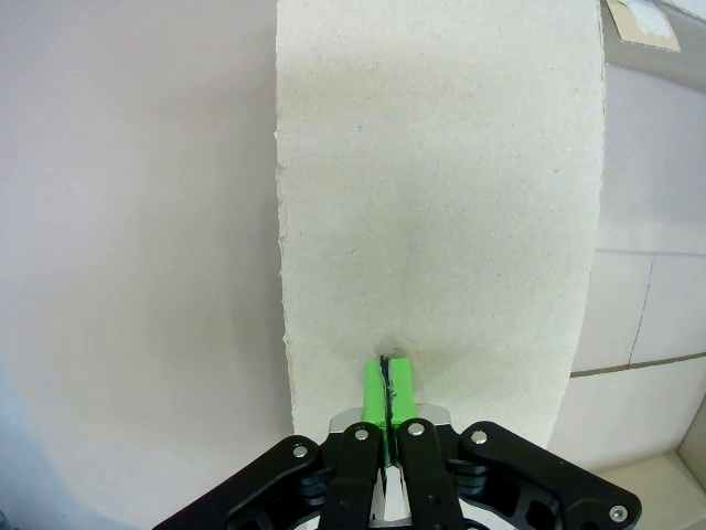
- how far away is pixel <586, 428> from the camera in this shot
- 28.0 centimetres
- how far away is pixel <539, 331> from the camera in this shot
- 13.7 centimetres
- how far away is pixel <32, 150> from the camera in this shot
- 24.0 centimetres
- how far away is pixel <448, 300> from the camera in this shot
- 13.5 centimetres
- how far away is pixel <64, 165> from the camera in this shot
- 24.3 centimetres
- how far away is pixel <629, 251> from the camera in this shot
- 23.4 centimetres
- Pixel <627, 107> — depth?
- 20.5 centimetres
